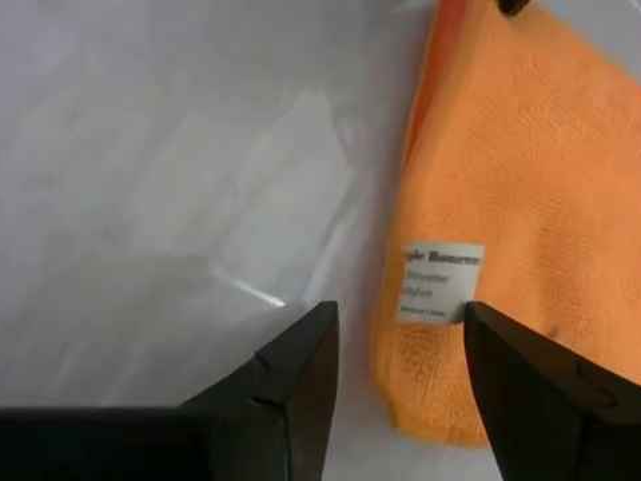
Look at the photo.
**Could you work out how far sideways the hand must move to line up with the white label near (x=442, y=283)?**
Probably 1.1 cm to the right.

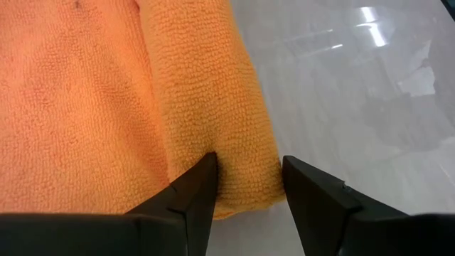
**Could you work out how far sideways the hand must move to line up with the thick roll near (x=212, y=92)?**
Probably 1.8 cm to the left.

